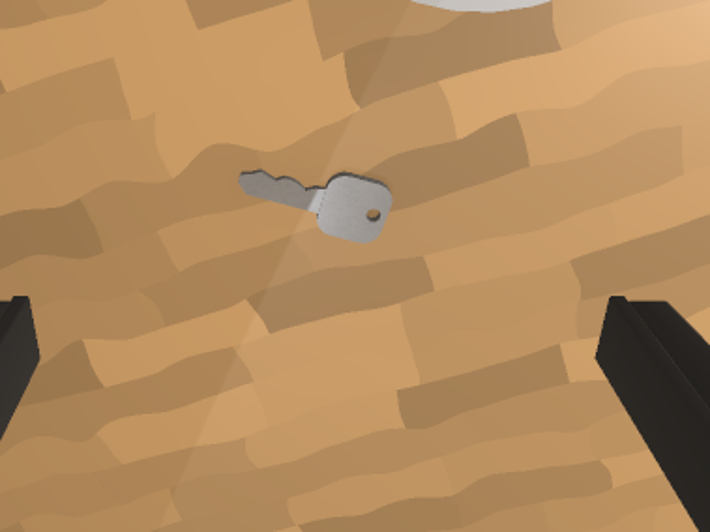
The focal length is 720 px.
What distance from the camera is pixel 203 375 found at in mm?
227

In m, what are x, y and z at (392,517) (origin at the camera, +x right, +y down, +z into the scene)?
(0.012, 0.088, 0.263)

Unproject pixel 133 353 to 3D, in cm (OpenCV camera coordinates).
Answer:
(-6.8, 2.7, 22.1)

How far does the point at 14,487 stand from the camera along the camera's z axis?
24.6 cm

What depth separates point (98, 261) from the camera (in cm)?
20.4

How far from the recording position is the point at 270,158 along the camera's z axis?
0.192m

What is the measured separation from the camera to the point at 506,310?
0.222m

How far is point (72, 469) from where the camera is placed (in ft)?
0.798

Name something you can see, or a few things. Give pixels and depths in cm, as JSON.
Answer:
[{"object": "key", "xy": [330, 201], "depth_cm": 19.6}]

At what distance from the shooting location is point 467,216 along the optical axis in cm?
20.5

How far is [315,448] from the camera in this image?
0.245 meters
